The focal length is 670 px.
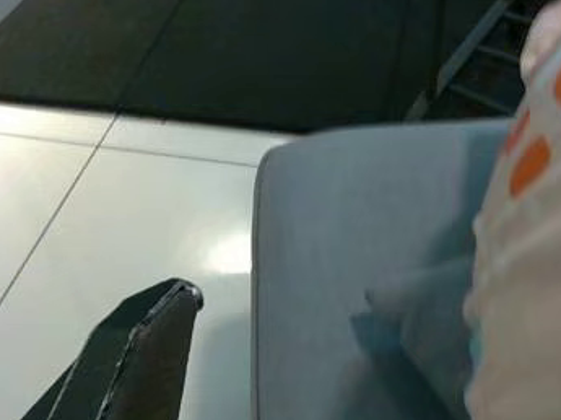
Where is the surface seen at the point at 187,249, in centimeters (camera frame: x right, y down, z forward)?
(-13.3, 5.8, 98.3)

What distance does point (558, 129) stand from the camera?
199 mm

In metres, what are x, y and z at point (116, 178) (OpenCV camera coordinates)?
(-0.258, -0.050, 1.088)

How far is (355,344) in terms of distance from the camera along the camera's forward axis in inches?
17.11

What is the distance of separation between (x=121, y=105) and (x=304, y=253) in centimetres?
78.8

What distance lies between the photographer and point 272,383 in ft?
1.409

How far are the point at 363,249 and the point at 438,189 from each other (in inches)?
3.25

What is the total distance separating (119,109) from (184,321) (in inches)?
44.37

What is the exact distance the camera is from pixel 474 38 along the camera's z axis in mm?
1106

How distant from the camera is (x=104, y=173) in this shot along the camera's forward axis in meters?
1.098

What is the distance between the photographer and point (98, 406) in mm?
77

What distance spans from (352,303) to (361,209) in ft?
0.297

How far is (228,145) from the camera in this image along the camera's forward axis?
3.651 feet

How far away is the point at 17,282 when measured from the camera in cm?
96.9

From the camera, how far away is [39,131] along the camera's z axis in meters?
1.173

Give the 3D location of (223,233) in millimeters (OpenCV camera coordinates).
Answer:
(-83, 35, 998)

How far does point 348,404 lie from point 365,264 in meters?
0.111
